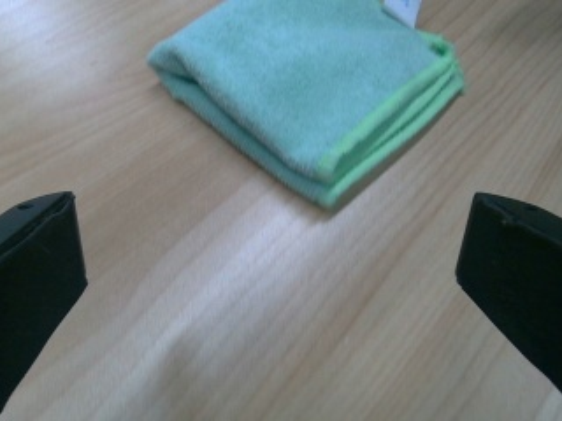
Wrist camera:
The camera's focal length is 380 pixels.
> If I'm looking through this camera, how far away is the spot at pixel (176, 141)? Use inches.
7.5
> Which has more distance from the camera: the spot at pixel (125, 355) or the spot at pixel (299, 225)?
spot at pixel (299, 225)
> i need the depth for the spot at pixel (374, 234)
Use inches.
6.8
